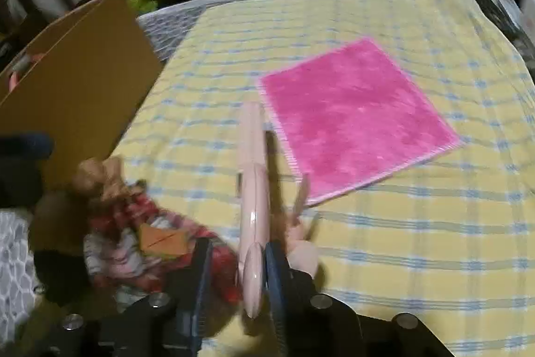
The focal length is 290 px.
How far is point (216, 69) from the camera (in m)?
0.36
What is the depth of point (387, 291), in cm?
16.0
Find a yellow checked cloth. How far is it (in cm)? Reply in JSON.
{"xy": [430, 244], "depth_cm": 16.5}
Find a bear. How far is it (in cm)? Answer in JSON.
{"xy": [132, 230], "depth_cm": 20.2}
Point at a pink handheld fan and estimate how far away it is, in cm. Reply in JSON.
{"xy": [254, 207], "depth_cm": 17.1}
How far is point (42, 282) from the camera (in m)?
0.20
